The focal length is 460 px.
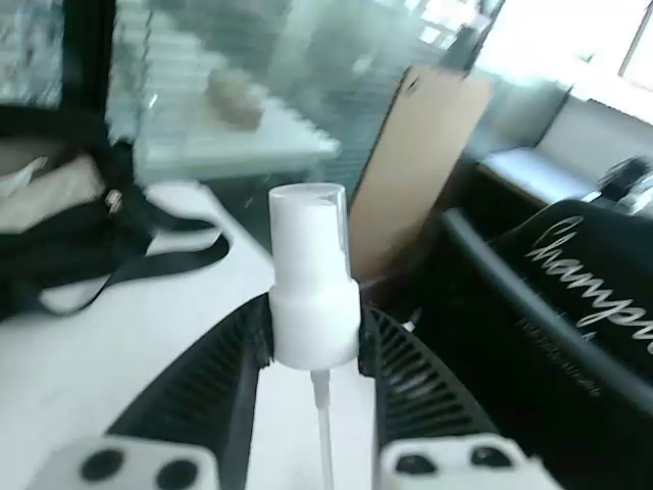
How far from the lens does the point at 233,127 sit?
912mm

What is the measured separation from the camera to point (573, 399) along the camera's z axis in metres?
0.605

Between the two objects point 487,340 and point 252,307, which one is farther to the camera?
point 487,340

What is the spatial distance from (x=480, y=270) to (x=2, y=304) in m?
0.562

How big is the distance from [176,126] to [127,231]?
1.008ft

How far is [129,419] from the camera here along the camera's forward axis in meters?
0.086

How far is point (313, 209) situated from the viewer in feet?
0.399

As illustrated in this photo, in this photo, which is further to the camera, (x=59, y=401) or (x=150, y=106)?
(x=150, y=106)

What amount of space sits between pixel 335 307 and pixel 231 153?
868mm

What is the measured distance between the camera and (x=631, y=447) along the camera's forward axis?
0.577 meters

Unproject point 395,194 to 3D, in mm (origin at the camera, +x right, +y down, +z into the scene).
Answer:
(167, -148, 1331)

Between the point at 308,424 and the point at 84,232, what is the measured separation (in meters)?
0.351

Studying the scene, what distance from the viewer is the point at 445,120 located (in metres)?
1.276

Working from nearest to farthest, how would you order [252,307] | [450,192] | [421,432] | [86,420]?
[421,432] < [252,307] < [86,420] < [450,192]

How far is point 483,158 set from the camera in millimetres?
1594

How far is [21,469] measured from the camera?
39.3 cm

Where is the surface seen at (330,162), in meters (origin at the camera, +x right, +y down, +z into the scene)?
(-0.020, -0.213, 1.180)
